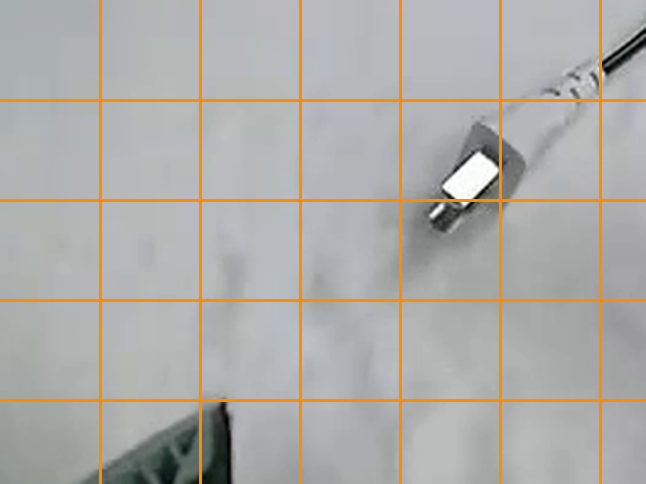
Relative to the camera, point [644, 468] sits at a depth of 184 mm.
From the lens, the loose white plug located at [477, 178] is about 200 mm away.
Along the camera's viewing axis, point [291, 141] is 227 mm out.
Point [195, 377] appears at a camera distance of 204 mm.
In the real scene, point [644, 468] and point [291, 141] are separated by 92 mm, point to point.
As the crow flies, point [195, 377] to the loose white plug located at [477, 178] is 63 mm.
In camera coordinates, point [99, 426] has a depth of 202 mm.
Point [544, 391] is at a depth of 193 mm.
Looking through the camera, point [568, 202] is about 211 mm away.
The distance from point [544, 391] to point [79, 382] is 84 mm.
